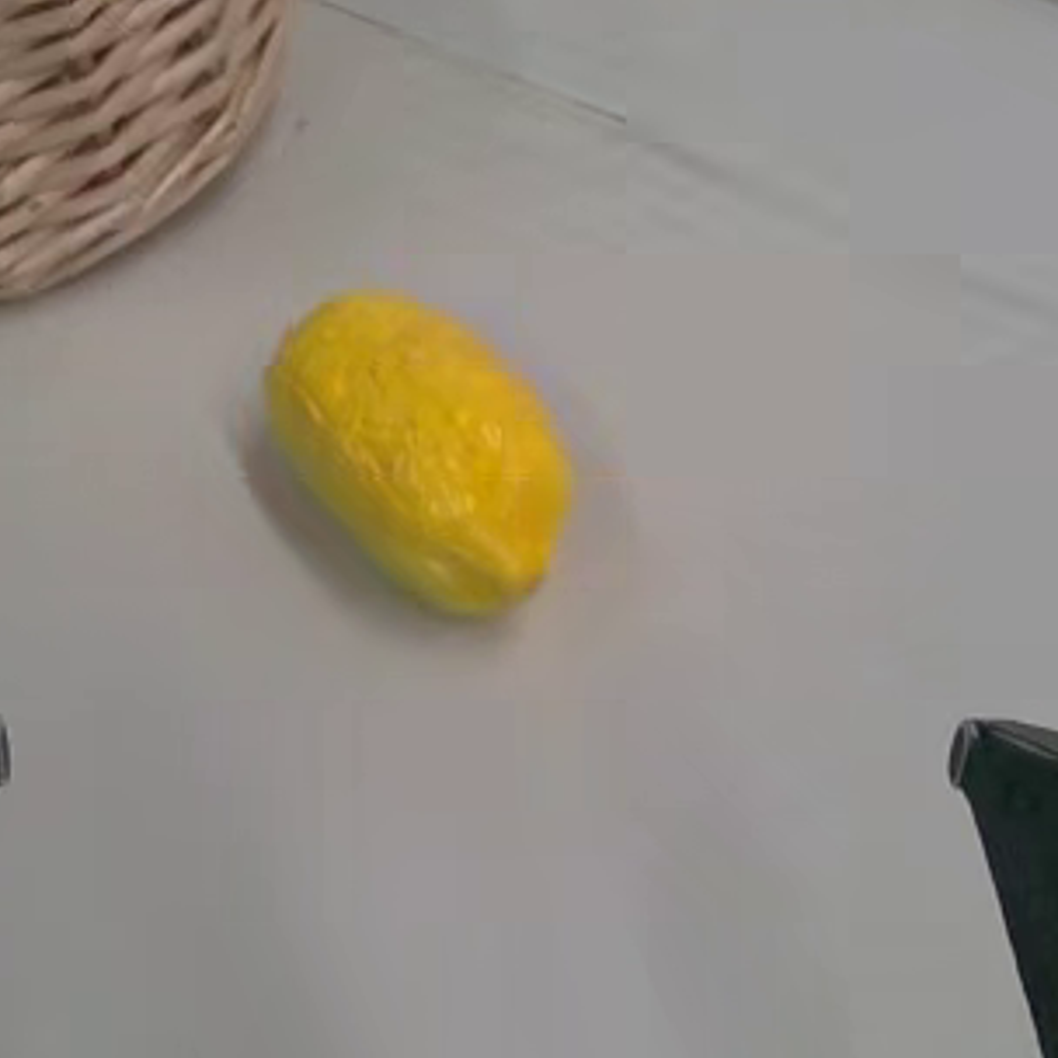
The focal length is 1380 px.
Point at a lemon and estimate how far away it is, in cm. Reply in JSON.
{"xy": [415, 447], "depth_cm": 25.0}
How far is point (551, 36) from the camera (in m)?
0.41
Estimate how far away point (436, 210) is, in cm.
35.6
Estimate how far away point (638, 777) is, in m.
0.25
